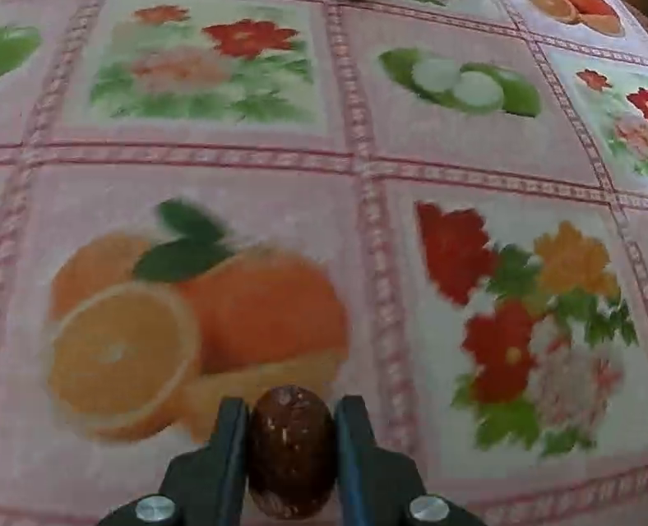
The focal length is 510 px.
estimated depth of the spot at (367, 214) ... 17.1 centimeters
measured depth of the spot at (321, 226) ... 16.4 centimeters
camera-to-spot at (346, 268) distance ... 15.9 centimeters
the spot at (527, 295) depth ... 16.9 centimeters
